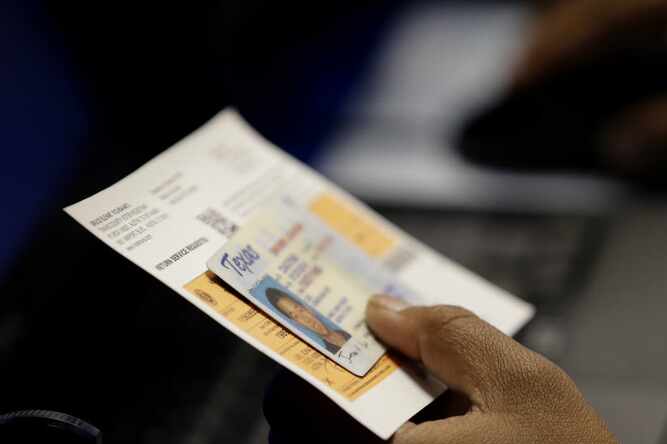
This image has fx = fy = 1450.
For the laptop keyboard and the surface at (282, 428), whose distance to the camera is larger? the laptop keyboard
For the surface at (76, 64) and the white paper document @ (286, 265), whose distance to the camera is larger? the surface at (76, 64)
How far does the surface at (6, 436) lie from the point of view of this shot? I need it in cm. 42.5 centimetres
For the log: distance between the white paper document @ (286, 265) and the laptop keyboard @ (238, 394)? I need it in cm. 8.7 centimetres
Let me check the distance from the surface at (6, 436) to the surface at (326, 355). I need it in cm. 9.6 centimetres
